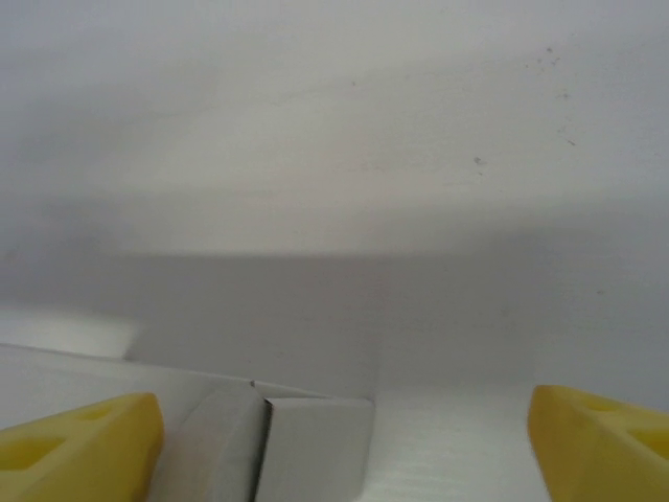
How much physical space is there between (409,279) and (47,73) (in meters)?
0.390

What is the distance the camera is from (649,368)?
15.4 cm

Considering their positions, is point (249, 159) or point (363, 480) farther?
point (249, 159)

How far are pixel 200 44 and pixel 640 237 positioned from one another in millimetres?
313

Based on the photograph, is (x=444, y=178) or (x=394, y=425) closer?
(x=394, y=425)

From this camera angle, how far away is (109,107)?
323 mm

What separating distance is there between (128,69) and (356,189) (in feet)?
0.792

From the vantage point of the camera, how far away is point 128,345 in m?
0.239

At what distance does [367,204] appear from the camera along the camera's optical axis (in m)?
0.218

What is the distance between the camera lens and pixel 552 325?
0.558ft

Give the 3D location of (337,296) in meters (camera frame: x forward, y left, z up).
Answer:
(0.206, 0.000, -0.023)

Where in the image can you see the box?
(314, 439)

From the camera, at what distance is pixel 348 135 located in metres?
0.237

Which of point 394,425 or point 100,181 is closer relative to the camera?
point 394,425

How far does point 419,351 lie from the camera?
0.184 m

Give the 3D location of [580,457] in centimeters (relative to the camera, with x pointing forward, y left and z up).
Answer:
(7.5, -4.6, -3.9)

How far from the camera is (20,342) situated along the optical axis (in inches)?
10.56
